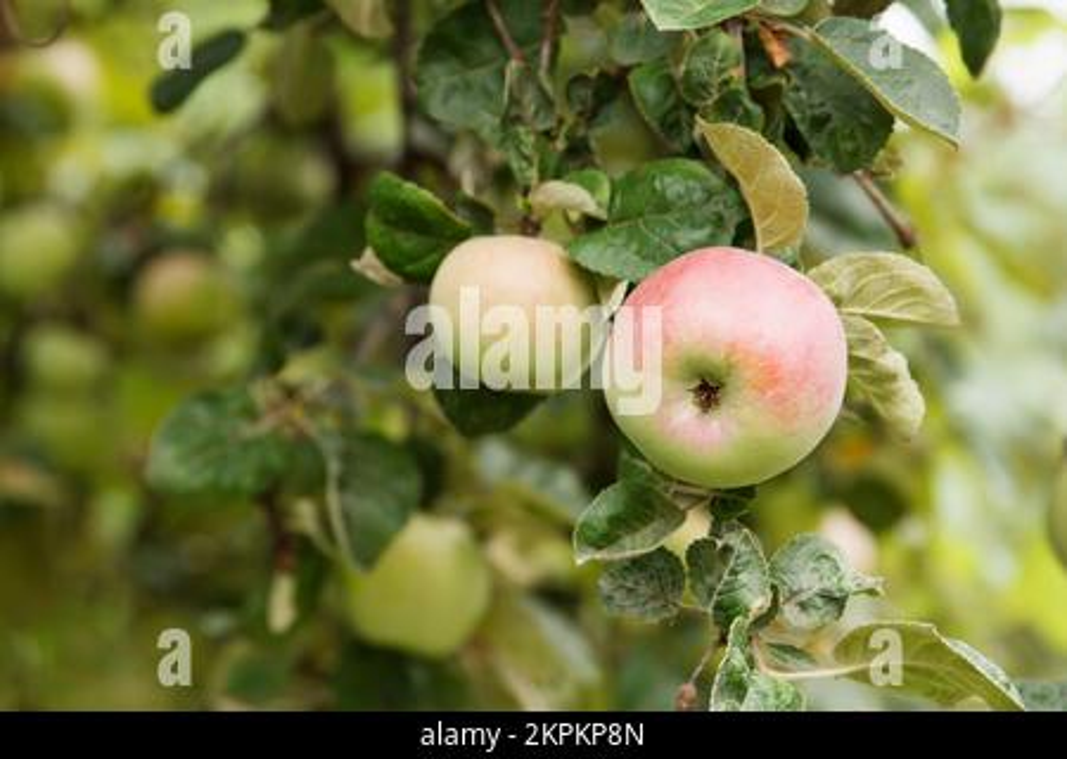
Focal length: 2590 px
- Width across the red blushed apple at 731,368, please. Answer in centimeters. A rough figure will do.
- 7cm.
